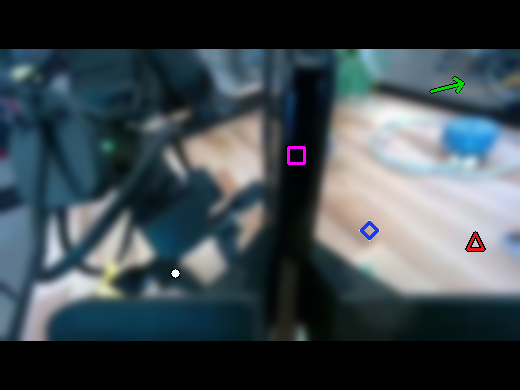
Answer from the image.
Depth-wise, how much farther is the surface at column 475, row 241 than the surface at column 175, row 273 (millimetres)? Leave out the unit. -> 37
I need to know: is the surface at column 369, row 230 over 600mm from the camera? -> Nope.
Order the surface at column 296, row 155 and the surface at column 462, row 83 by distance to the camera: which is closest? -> surface at column 296, row 155
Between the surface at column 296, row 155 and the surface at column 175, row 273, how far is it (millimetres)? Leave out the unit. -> 221
